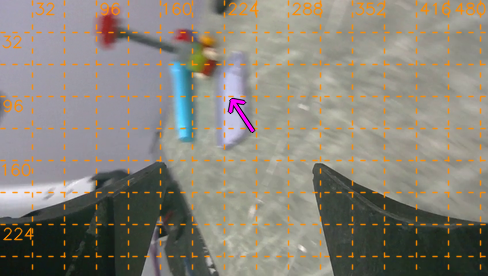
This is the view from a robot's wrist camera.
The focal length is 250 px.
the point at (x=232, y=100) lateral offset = Left: 0.02 m.
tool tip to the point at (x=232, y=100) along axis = 0.22 m.
